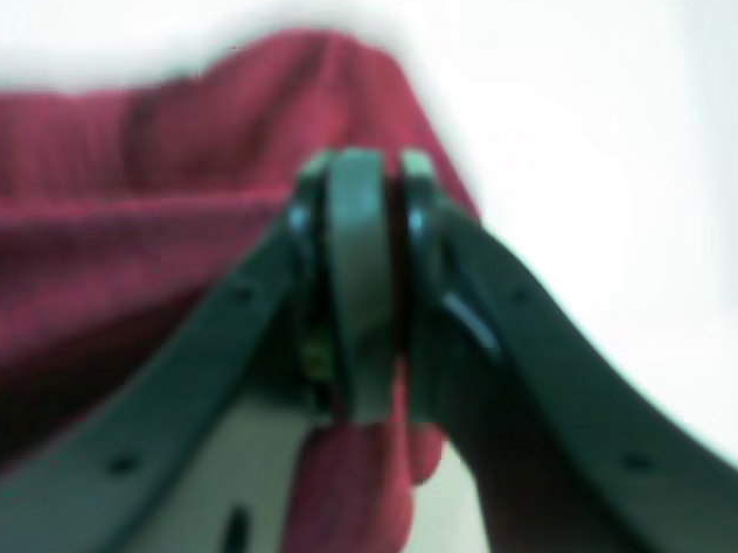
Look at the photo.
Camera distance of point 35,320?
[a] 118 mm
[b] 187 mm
b
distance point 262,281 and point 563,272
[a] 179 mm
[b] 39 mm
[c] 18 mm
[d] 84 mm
a
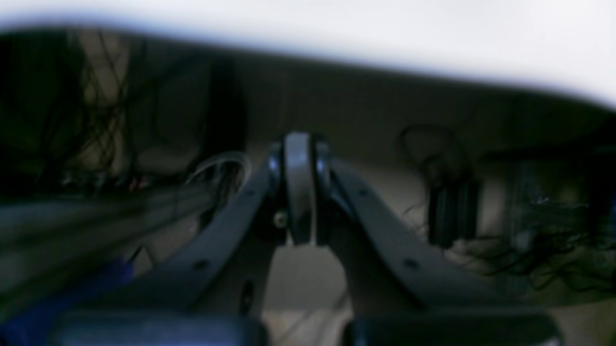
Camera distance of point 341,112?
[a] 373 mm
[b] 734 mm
b
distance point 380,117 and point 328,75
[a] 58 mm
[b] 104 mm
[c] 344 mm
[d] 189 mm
d
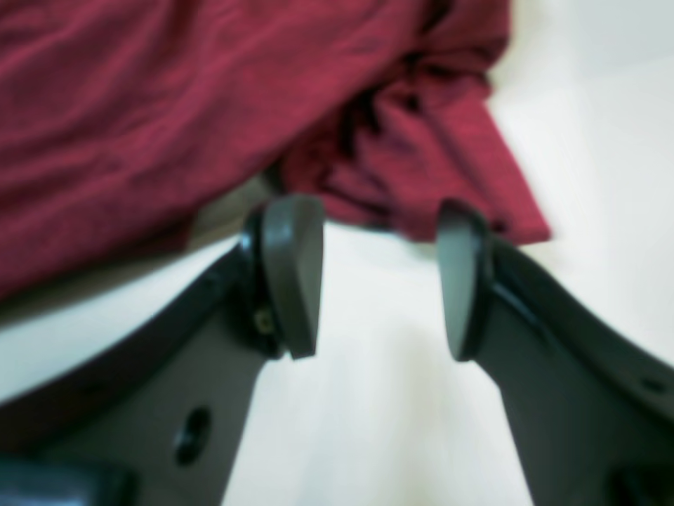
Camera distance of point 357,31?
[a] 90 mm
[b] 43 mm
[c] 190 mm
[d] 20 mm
c
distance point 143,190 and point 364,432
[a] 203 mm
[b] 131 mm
b
